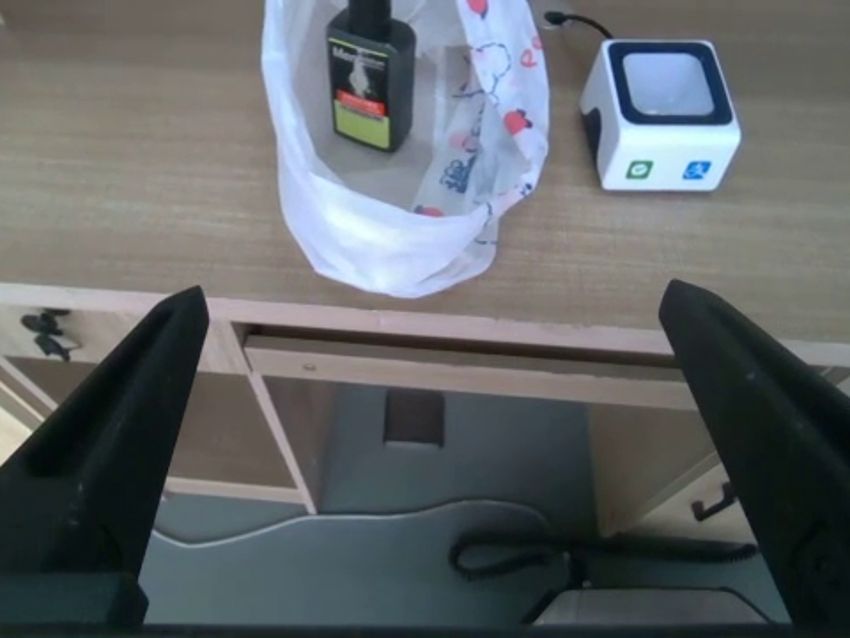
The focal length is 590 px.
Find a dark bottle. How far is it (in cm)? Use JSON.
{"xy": [370, 38], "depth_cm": 41.5}
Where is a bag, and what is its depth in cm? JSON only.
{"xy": [395, 215], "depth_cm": 33.2}
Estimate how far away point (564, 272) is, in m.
0.42
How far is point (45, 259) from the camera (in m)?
0.43
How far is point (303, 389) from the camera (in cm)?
79.7
